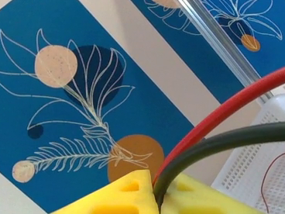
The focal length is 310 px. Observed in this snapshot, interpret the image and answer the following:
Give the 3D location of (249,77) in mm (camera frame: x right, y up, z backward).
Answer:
(324, 90, -901)

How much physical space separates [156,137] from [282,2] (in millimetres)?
455

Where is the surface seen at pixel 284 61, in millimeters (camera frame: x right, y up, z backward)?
(371, 118, -769)

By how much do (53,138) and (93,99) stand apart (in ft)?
0.437

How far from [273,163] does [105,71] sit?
49.7cm

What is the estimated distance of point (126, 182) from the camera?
8.5 cm

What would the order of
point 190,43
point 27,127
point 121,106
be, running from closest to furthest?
point 27,127 → point 121,106 → point 190,43

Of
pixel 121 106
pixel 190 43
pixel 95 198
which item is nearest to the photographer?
pixel 95 198

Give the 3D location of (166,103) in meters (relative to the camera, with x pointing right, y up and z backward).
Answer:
(0.066, 0.011, -0.843)

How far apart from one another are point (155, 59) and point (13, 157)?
424 millimetres

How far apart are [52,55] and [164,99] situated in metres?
0.315

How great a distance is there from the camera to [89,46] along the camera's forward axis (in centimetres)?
76.9

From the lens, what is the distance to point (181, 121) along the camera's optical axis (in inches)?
33.84

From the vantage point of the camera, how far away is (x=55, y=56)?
29.25 inches

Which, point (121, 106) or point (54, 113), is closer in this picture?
point (54, 113)

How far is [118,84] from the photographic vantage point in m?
0.797

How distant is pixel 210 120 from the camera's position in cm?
9.2

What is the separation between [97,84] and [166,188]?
28.12 inches

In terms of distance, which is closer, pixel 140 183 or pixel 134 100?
pixel 140 183

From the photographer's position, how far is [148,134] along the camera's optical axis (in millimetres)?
828

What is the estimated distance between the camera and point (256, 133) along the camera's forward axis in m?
0.069

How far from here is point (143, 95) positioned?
0.821 meters

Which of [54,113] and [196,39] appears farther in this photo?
[196,39]
